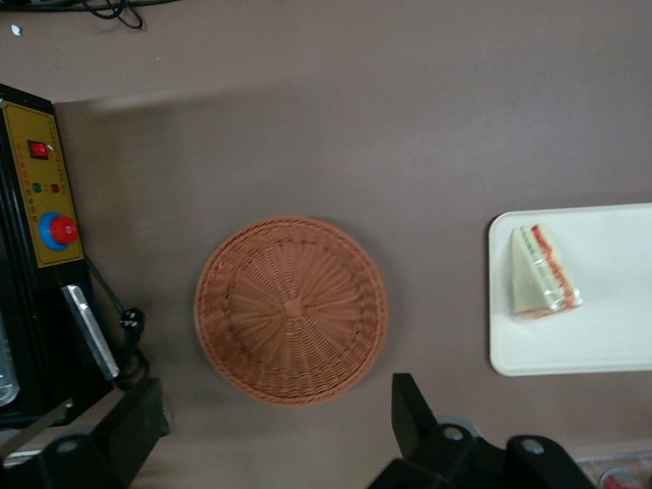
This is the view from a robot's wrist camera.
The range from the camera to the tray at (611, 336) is 63.0 centimetres.
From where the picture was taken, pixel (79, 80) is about 63.0 centimetres away.
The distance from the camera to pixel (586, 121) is 59.9 centimetres.
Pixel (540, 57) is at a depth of 59.3 centimetres.
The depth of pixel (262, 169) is 63.1 centimetres.
